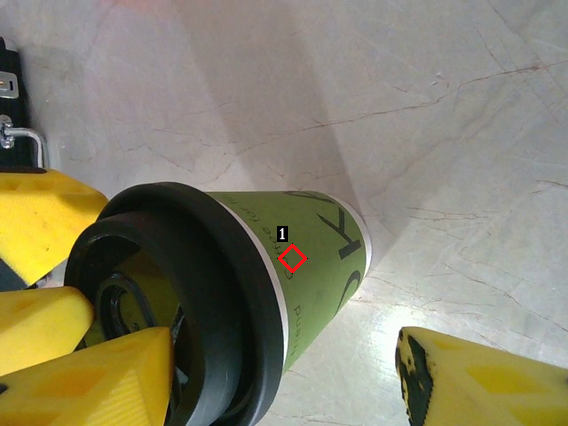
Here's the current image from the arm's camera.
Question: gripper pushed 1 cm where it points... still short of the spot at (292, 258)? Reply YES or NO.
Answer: YES

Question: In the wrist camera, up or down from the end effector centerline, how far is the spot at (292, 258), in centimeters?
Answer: up 1.3

